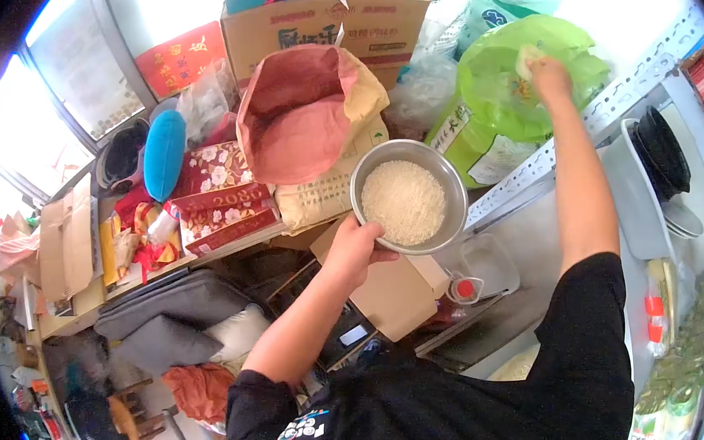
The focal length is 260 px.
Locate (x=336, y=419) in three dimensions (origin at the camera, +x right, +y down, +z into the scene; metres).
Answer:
(-0.036, 0.359, 0.376)

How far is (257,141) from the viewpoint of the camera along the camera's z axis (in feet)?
1.79

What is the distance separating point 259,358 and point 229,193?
0.39 meters

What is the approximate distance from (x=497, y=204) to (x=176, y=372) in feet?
3.95

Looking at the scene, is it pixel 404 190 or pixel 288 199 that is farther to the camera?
pixel 288 199

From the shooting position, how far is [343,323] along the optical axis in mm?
922

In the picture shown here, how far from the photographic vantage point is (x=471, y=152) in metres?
0.65

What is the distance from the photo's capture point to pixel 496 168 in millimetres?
571

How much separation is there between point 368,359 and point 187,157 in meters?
0.86

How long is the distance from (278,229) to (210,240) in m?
0.18

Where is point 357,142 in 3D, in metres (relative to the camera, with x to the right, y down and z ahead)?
(0.011, -0.185, 0.610)

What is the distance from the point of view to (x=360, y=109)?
467 millimetres

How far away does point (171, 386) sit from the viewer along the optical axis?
0.69m

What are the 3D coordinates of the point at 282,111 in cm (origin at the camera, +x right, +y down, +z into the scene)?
(-15.8, -24.3, 53.9)

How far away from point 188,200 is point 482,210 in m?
0.78

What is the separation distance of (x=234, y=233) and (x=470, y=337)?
0.83 m

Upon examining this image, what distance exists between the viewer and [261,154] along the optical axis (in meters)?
0.55

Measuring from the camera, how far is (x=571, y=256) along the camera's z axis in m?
0.24

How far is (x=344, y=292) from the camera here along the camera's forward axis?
355mm
